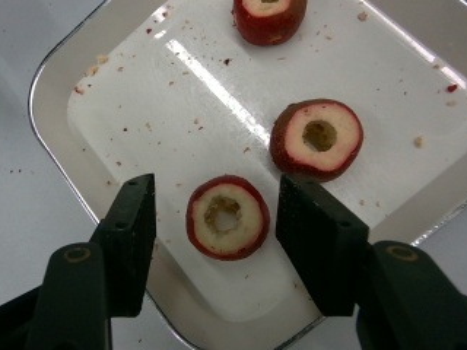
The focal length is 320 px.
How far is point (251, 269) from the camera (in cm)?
12.4
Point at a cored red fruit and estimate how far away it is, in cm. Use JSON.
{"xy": [226, 215], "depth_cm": 11.7}
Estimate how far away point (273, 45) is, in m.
0.135
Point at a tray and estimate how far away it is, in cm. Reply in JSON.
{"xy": [161, 96], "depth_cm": 14.3}
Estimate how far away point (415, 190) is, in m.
0.116
